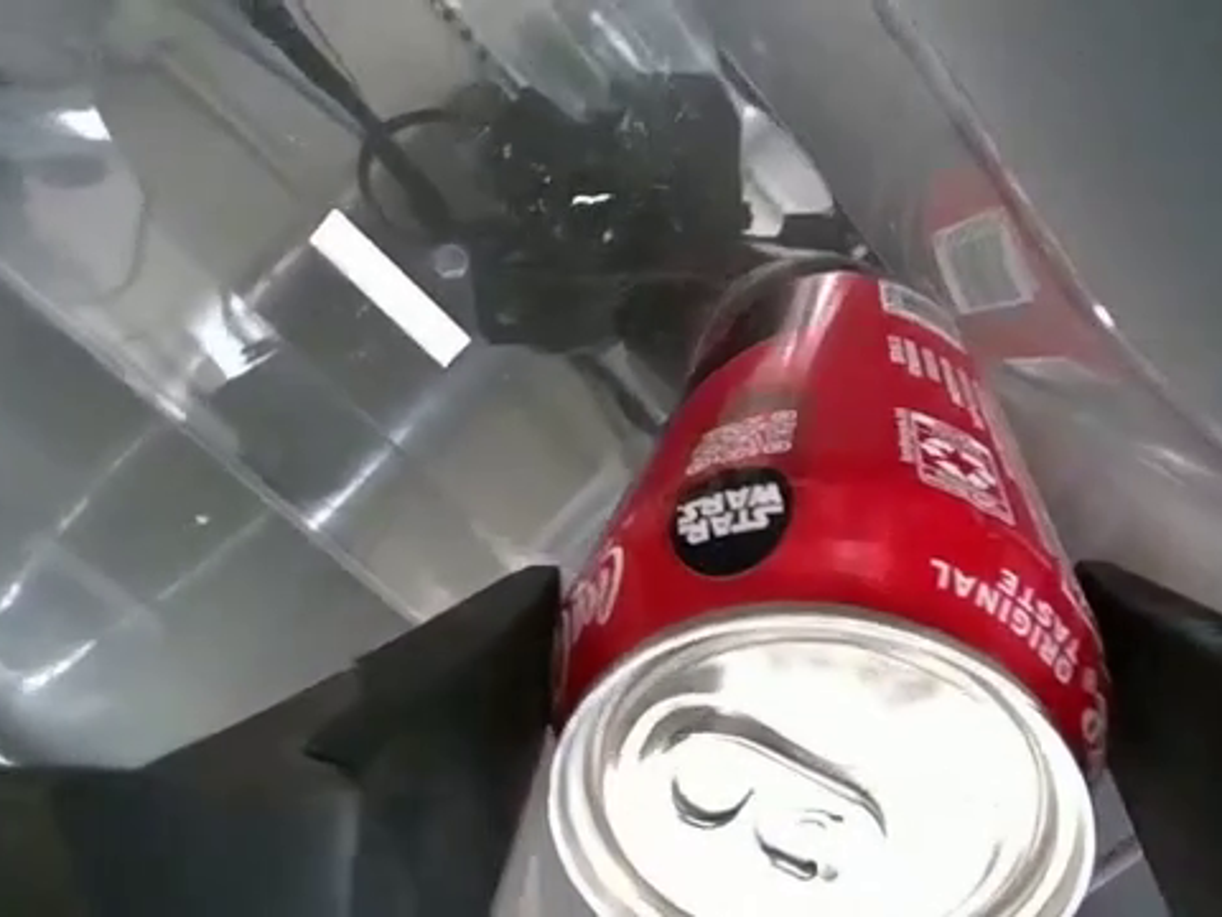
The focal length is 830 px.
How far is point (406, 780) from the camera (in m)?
0.06
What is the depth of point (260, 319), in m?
0.18
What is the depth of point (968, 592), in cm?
7.9
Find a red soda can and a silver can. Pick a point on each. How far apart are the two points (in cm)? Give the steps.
Red soda can: pixel (831, 666), depth ≈ 8.0 cm
Silver can: pixel (813, 767), depth ≈ 8.6 cm
Difference in the image plane ≈ 1.2 cm
Depth difference = 8.6 − 8.0 = 0.6 cm
Total distance = √(difference in the image plane² + depth difference²) = √(1.2² + 0.6²) = 1.3 cm
